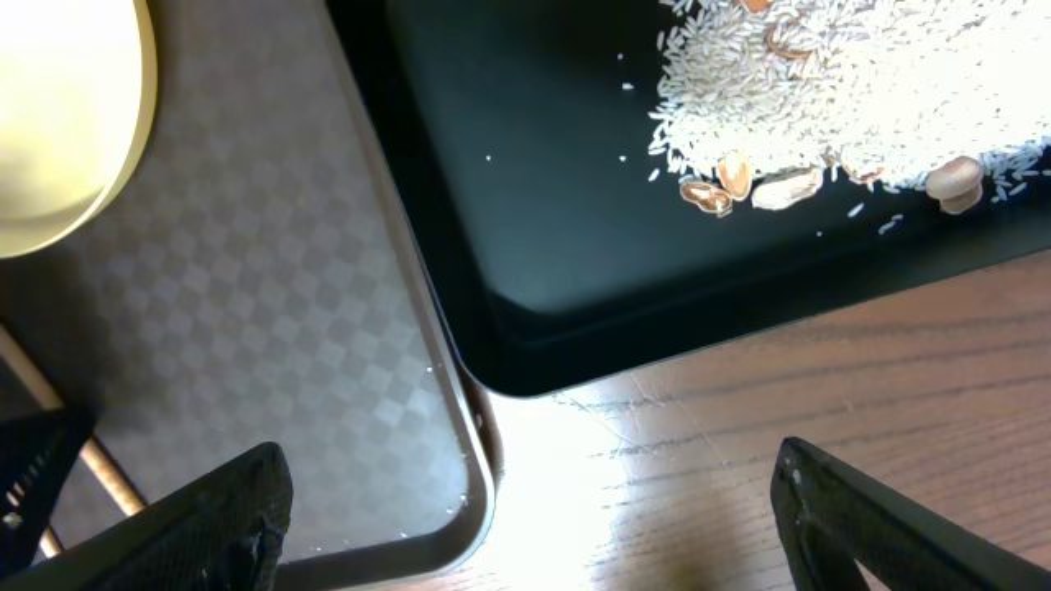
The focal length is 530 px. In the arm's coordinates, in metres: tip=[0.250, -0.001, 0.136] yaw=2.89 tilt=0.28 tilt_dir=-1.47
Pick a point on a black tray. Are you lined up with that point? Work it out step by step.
Black tray: at (596, 279)
Going straight down, the gripper lands at: (554, 318)
Error right in the image ≈ 0.018 m
Error up in the image ≈ 0.017 m
Image right, in the arm's axes = (cos(yaw), sin(yaw)) = (cos(2.89), sin(2.89)) = (-0.969, 0.249)
Image up, in the arm's axes = (-sin(yaw), cos(yaw)) = (-0.249, -0.969)
Move = error right * image right + error up * image up = 0.018 * (-0.969, 0.249) + 0.017 * (-0.249, -0.969) = (-0.022, -0.012) m
Target = tip + move = (0.250, -0.001) + (-0.022, -0.012) = (0.228, -0.013) m
Distance to move = sqrt((-0.022)^2 + (-0.012)^2) = 0.025 m
Lined up (within 0.02 m)? 0.025 >= 0.02, so no
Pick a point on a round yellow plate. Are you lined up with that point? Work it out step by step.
Round yellow plate: at (78, 51)
Going straight down, the gripper lands at: (554, 318)
Error right in the image ≈ -0.214 m
Error up in the image ≈ 0.117 m
Image right, in the arm's axes = (cos(yaw), sin(yaw)) = (cos(2.89), sin(2.89)) = (-0.969, 0.249)
Image up, in the arm's axes = (-sin(yaw), cos(yaw)) = (-0.249, -0.969)
Move = error right * image right + error up * image up = -0.214 * (-0.969, 0.249) + 0.117 * (-0.249, -0.969) = (0.178, -0.167) m
Target = tip + move = (0.250, -0.001) + (0.178, -0.167) = (0.428, -0.168) m
Distance to move = sqrt(0.178^2 + (-0.167)^2) = 0.244 m
Lined up (within 0.02 m)? 0.244 >= 0.02, so no
